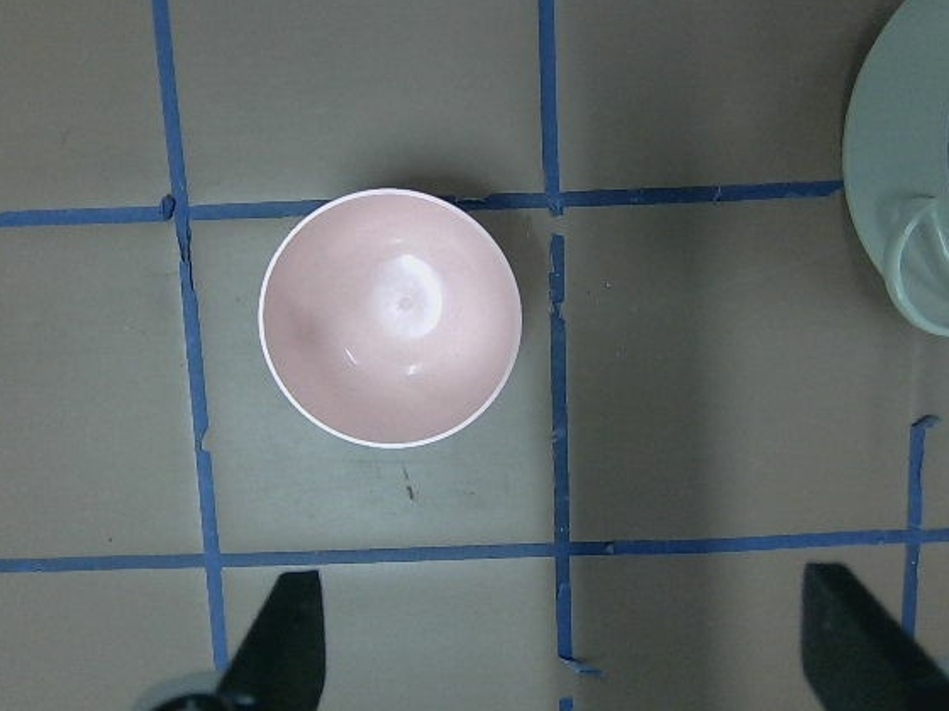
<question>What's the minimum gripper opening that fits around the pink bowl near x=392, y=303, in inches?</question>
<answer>5.8 inches.</answer>
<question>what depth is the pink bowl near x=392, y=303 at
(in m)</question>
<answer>0.503 metres.</answer>
